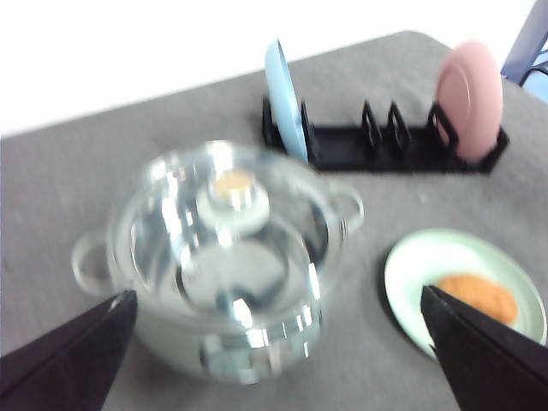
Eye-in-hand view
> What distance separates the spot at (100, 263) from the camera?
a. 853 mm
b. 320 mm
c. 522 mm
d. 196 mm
c
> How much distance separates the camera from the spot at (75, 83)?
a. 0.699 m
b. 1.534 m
a
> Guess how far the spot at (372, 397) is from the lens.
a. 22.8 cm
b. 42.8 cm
b
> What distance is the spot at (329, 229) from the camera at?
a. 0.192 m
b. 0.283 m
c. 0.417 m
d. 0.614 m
c
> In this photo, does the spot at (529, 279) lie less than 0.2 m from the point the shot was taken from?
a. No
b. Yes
a
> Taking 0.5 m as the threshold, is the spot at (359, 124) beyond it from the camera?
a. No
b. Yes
b
